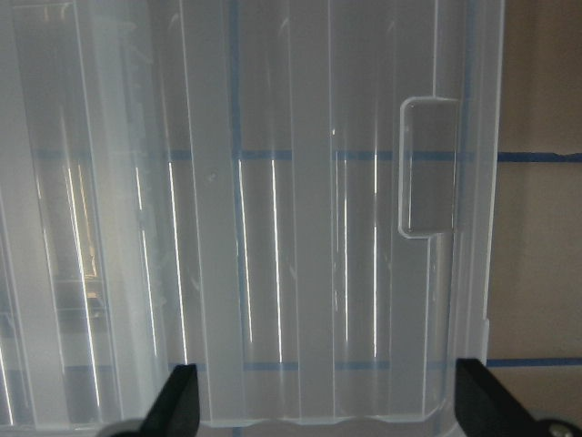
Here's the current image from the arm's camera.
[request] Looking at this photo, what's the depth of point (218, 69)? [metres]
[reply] 0.420
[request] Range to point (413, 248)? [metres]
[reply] 0.425
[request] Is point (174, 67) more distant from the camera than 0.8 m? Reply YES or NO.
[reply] NO.
